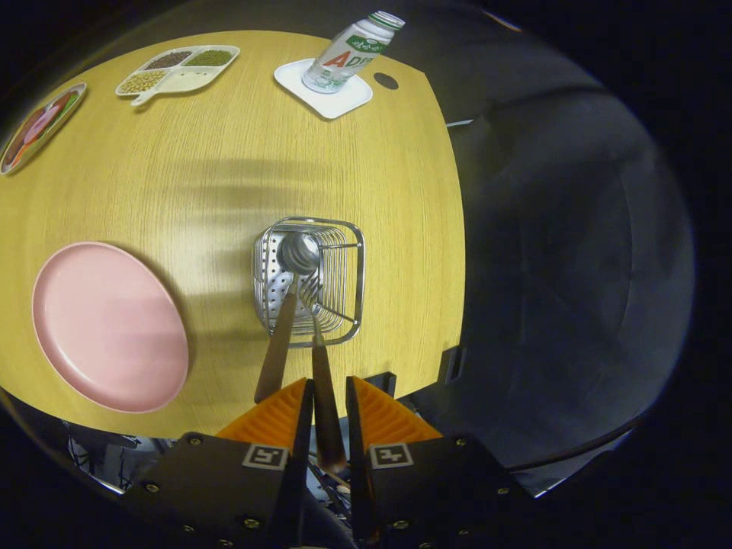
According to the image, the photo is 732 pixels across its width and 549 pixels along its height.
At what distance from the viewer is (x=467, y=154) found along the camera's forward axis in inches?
26.34

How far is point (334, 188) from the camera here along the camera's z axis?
0.950 feet

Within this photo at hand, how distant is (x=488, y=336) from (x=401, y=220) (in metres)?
0.628

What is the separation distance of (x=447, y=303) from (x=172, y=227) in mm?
421

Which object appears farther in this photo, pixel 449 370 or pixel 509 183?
pixel 509 183

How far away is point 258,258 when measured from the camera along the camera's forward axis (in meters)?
0.227

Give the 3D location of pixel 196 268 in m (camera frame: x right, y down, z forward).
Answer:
(-0.175, -0.009, 0.212)

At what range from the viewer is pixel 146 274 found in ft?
0.543

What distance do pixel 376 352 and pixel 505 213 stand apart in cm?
60.5

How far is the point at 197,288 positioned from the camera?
0.213 meters

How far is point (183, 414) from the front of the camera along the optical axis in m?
0.192

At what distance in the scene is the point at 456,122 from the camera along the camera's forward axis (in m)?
0.650

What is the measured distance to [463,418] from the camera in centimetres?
80.6

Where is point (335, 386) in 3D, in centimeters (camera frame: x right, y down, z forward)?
(-3.8, 17.9, 30.8)

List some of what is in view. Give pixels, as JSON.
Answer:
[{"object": "fork", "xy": [320, 358]}]

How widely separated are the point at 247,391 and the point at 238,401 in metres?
0.022

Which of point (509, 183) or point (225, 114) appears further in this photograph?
point (509, 183)

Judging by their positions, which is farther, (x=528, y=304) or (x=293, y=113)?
(x=528, y=304)
